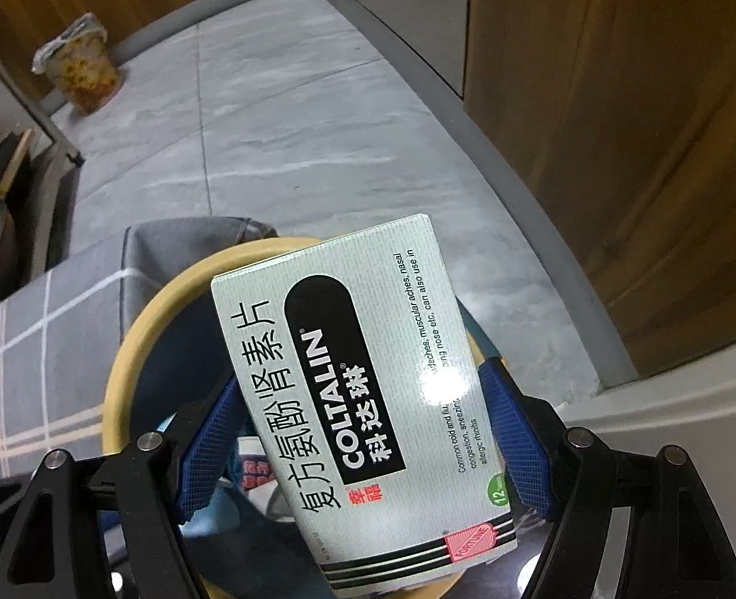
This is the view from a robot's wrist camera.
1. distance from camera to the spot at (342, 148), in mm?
594
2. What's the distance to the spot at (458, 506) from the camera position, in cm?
10.2
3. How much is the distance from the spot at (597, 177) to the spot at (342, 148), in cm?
43.6
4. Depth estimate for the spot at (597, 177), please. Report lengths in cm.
27.7
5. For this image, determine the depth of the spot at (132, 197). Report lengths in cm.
63.2
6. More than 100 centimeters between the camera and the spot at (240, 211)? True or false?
False.
